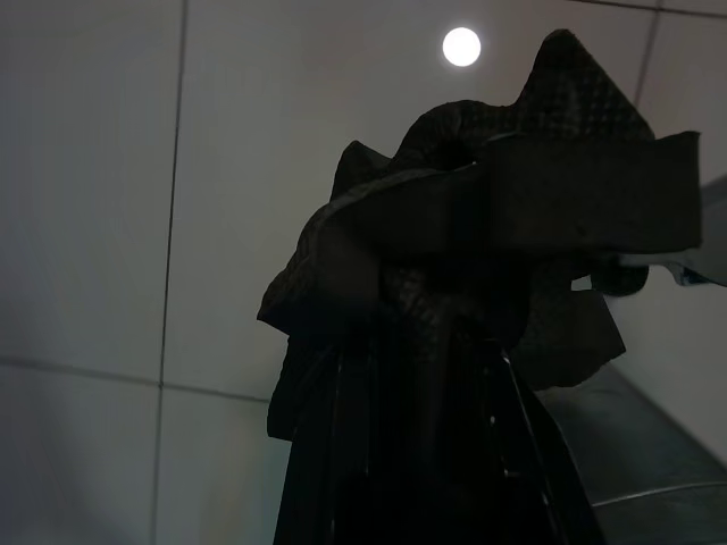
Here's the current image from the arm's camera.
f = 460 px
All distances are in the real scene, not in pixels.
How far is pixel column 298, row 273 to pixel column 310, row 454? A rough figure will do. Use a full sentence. The Euclidean distance from pixel column 298, row 273 to pixel column 310, row 454 measures 4 centimeters.
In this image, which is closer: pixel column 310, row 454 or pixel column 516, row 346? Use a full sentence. Between pixel column 310, row 454 and pixel column 516, row 346, the one that comes first in depth is pixel column 310, row 454.
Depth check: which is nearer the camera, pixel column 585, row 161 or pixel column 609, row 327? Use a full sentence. Of pixel column 585, row 161 and pixel column 609, row 327, the one in front from the camera's view is pixel column 585, row 161.
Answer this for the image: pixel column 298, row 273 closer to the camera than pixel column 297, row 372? yes
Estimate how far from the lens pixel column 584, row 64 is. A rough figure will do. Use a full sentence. Relative to the camera, pixel column 584, row 64 sits at a depth of 9 centimeters.
